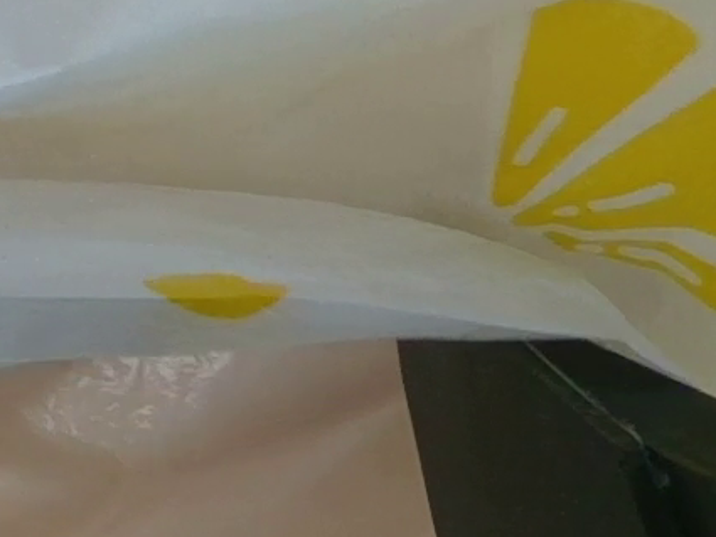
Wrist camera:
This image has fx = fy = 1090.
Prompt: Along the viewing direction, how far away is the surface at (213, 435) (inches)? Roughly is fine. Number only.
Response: 6

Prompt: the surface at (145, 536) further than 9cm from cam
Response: yes

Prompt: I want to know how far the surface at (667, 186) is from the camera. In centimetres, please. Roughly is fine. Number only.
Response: 18

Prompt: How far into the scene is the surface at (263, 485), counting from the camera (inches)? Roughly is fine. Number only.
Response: 7

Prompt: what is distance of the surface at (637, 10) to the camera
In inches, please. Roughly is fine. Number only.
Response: 7

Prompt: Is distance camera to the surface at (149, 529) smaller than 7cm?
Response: no

